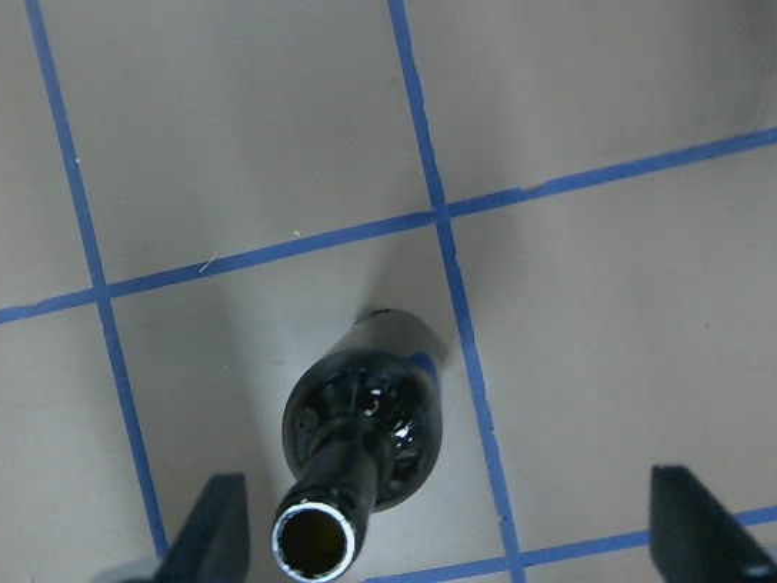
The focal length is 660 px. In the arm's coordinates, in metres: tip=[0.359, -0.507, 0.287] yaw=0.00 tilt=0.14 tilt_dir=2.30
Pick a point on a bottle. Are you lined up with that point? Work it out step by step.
Bottle: at (364, 412)
Where the gripper would land: (455, 331)
Gap right in the image ≈ -0.038 m
Gap up in the image ≈ -0.015 m
Image right, in the arm's axes = (cos(yaw), sin(yaw)) = (cos(0.00), sin(0.00)) = (1.000, 0.000)
Image up, in the arm's axes = (-sin(yaw), cos(yaw)) = (0.000, 1.000)
Move = gap right × image right + gap up × image up = -0.038 × (1.000, 0.000) + (-0.015) × (0.000, 1.000) = (-0.038, -0.015) m
New position = tip + move = (0.359, -0.507) + (-0.038, -0.015) = (0.321, -0.522) m
Length of the move = √((-0.038)² + (-0.015)²) = 0.041 m
Lined up (within 0.02 m)? 0.041 ≥ 0.02, so no
